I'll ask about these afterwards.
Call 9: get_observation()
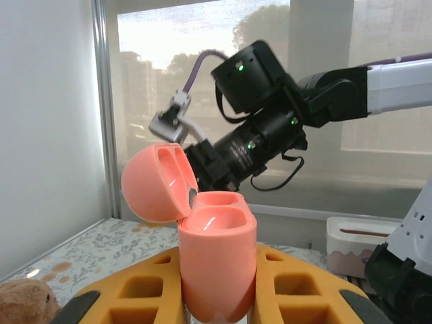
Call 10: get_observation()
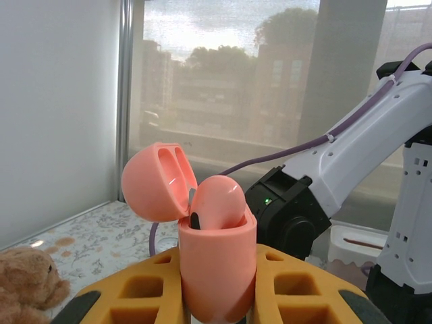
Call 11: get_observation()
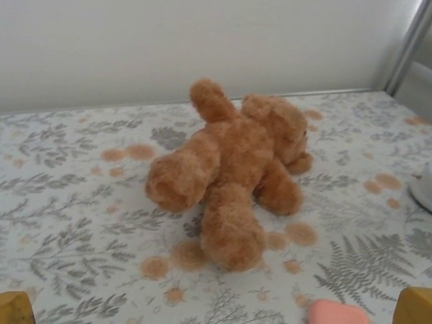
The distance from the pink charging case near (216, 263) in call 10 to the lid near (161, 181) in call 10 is 2.4 centimetres.
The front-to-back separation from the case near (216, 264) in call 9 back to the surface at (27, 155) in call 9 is 59.8 centimetres.
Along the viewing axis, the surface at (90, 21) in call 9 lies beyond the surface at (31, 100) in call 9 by 15.6 centimetres.
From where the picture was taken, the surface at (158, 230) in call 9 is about 79.5 centimetres away.
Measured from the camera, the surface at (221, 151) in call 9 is 29.2 centimetres away.
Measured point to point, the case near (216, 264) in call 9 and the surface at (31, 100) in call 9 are 77.1 centimetres apart.
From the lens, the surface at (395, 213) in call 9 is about 73.1 centimetres away.
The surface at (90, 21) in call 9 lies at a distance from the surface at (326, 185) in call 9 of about 86.9 centimetres.
